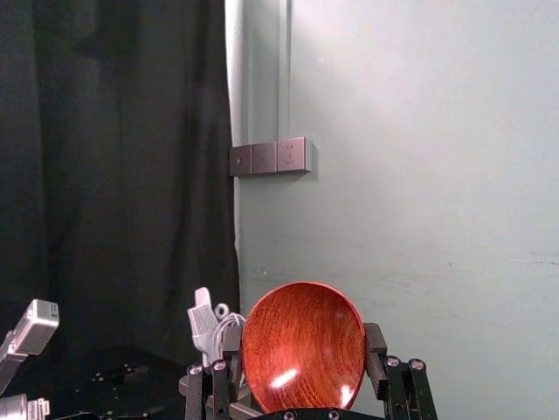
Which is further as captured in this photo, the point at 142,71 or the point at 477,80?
the point at 142,71

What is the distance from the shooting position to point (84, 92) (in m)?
0.809

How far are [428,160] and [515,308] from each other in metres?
0.350

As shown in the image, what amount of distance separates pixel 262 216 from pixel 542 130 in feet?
2.261

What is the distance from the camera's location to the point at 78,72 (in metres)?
0.799

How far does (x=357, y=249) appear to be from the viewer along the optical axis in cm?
86.4

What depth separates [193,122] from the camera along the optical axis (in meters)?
0.988

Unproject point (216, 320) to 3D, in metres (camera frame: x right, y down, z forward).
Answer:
(-0.073, 0.129, 0.403)

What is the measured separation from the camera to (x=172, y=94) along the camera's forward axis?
0.948 meters

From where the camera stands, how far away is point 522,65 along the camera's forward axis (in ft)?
2.225

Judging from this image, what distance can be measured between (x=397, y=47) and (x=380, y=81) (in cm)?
8.4

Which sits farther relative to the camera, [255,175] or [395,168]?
[255,175]

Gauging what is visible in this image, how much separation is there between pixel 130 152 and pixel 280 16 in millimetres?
573

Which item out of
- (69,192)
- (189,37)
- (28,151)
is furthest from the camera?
(189,37)

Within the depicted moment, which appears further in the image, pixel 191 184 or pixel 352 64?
pixel 191 184

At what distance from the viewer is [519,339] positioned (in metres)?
0.682

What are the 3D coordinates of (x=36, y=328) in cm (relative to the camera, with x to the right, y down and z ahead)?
(-24.4, 11.8, 34.3)

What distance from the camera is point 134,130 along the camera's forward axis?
88.6cm

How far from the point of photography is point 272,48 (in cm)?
99.9

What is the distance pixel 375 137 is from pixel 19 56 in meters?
0.803

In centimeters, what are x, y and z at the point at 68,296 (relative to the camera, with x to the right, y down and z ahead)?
(-49.6, 20.1, 80.4)

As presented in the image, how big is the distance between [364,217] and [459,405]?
18.05 inches

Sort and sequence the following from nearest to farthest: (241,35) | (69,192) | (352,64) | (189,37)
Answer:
(69,192) < (352,64) < (189,37) < (241,35)
